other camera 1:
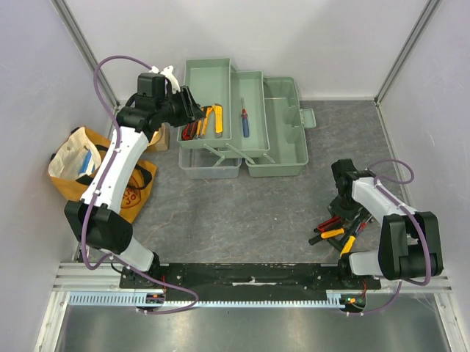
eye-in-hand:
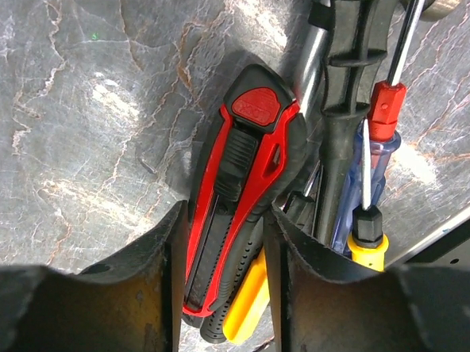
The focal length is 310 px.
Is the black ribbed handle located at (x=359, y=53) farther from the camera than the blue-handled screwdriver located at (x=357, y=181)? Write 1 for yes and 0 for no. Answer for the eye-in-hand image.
0
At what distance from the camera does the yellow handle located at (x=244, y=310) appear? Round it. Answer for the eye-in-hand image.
18 cm
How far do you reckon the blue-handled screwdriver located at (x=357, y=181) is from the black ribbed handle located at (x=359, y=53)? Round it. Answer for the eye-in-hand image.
6 cm
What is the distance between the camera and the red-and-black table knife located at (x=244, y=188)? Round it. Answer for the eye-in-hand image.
13 cm
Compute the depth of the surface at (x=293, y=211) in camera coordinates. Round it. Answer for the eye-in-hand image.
15 cm
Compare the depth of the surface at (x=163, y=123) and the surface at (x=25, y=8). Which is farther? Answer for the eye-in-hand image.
the surface at (x=163, y=123)
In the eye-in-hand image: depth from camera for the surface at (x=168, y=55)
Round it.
12 cm
